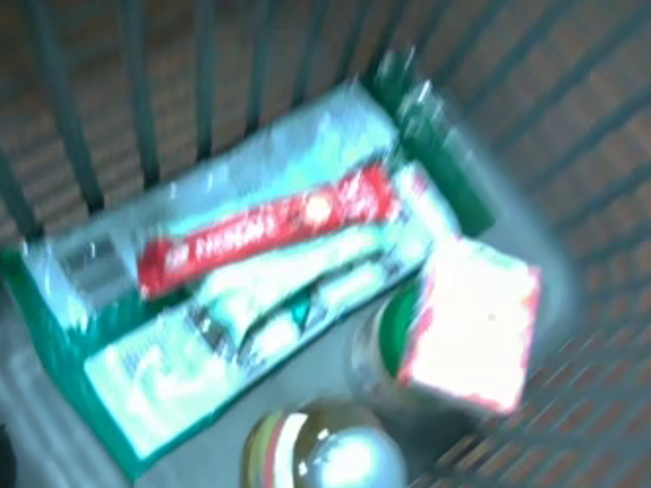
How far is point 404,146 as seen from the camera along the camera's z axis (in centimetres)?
43.4

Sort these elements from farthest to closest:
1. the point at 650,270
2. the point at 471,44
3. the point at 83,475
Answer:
the point at 471,44
the point at 650,270
the point at 83,475

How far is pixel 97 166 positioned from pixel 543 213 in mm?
292

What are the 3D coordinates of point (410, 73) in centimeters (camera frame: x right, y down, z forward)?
(6.0, -12.1, 44.7)

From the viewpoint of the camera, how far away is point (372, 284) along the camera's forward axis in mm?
399

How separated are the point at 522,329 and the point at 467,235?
0.458ft

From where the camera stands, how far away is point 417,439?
380 mm

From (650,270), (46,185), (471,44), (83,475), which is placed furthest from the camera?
(471,44)

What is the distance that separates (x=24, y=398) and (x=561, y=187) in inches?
13.59

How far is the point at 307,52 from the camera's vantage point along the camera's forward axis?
36.4 cm

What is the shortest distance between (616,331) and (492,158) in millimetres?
146

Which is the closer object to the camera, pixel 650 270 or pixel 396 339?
pixel 396 339

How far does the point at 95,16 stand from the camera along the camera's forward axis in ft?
0.80

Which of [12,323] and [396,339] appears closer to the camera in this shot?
[396,339]

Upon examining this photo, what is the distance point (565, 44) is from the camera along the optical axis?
357 mm

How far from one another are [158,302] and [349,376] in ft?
0.40

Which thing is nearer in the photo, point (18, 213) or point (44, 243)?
point (18, 213)

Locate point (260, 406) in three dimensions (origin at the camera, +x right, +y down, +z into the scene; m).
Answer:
(-0.037, 0.094, 0.374)

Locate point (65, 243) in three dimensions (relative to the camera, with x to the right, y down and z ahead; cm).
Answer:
(-14.4, -0.1, 35.7)

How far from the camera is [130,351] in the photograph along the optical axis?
35.5cm

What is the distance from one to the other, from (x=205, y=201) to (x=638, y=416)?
255 mm

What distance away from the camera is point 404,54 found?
43.8cm

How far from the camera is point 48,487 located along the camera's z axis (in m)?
0.33
